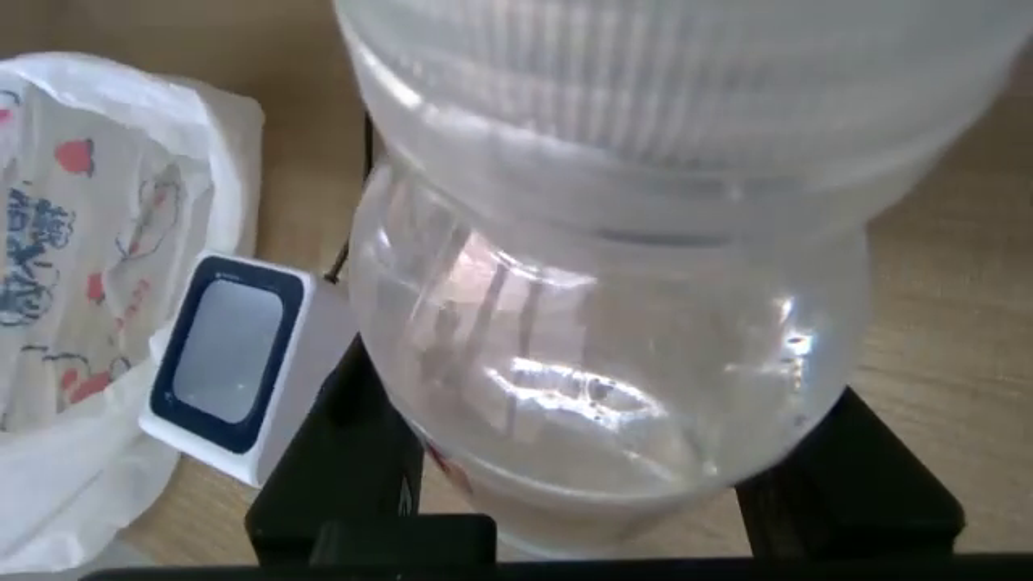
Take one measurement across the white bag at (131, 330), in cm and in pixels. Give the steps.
Actual span ~ 29.6 cm
Edge pixels: (131, 68), (131, 520)
Span in the image = 520 - 68 = 452 px
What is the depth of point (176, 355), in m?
0.278
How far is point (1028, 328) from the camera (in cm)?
20.8
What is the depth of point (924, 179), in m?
0.243
